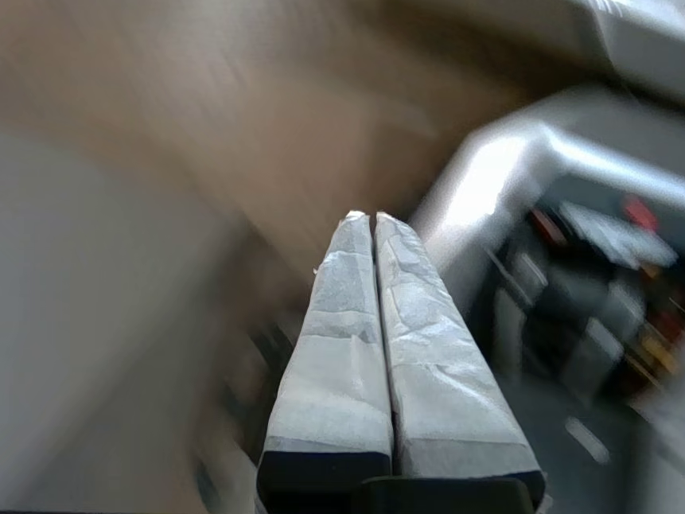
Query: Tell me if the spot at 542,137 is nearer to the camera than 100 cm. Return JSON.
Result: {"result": true}
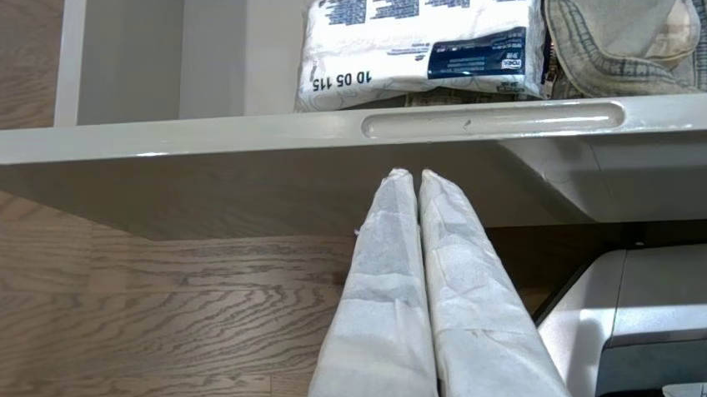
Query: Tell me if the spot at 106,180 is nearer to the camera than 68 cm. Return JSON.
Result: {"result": true}
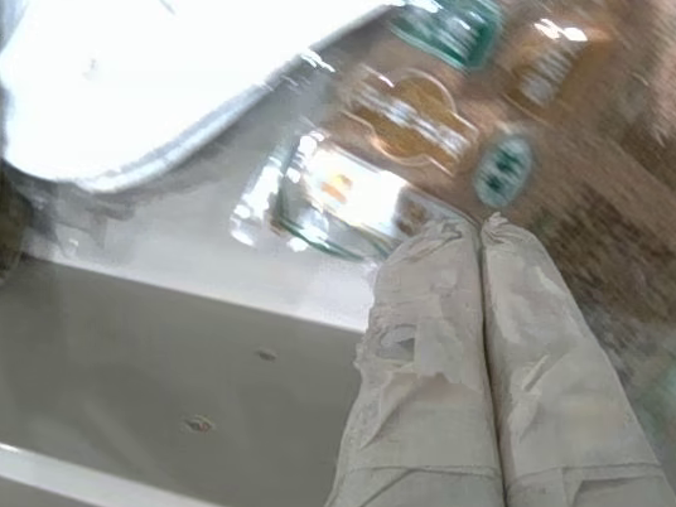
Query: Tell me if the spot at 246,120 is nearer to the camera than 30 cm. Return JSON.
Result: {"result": false}
